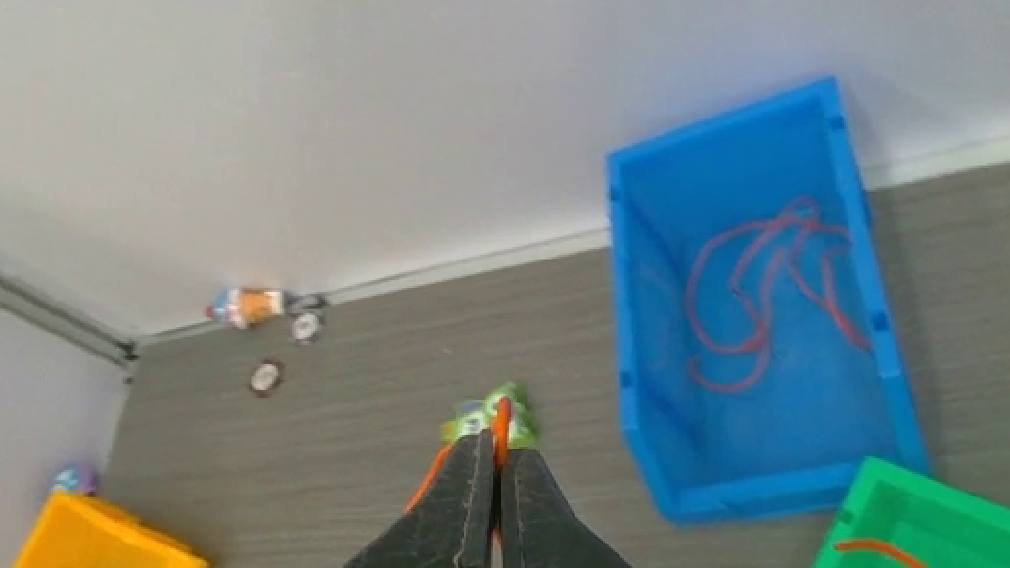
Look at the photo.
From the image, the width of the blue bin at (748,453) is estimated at 148 mm.
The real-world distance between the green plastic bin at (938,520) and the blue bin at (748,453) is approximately 133 mm.
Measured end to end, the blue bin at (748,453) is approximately 252 mm.
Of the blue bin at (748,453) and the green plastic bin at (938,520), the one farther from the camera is the blue bin.
